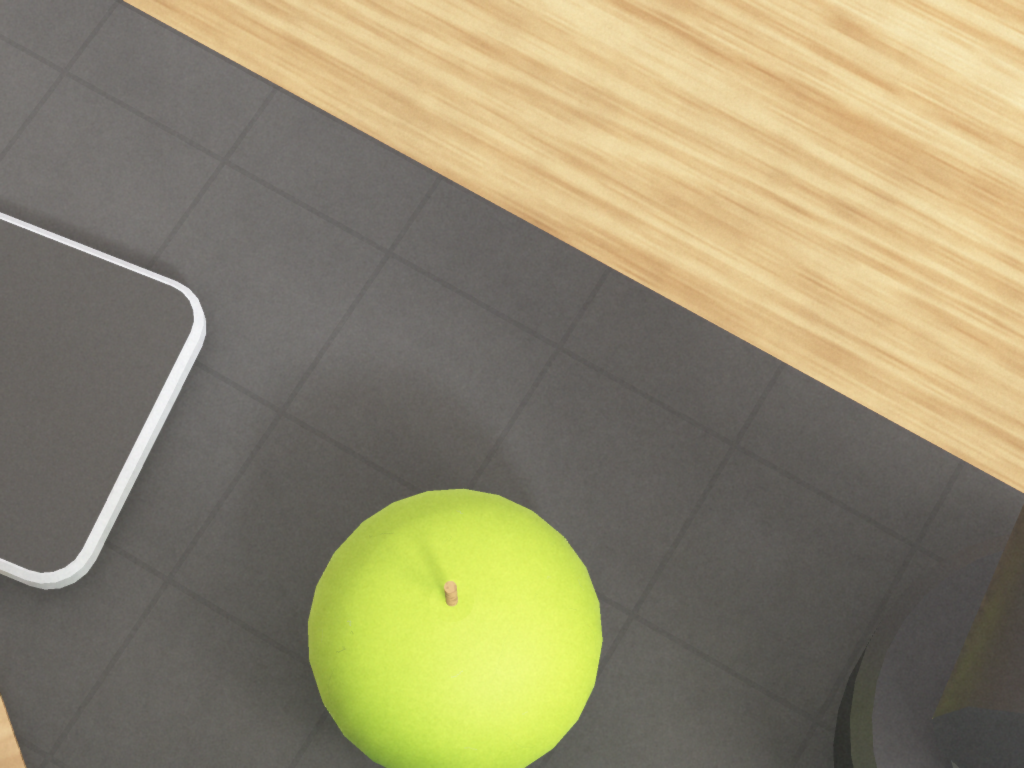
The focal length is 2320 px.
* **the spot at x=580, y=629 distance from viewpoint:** 47.3 cm
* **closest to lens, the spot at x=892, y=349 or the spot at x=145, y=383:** the spot at x=145, y=383
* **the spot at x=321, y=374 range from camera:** 54.1 cm
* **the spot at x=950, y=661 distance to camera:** 48.1 cm
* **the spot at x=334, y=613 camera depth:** 47.2 cm
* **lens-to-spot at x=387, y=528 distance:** 47.6 cm
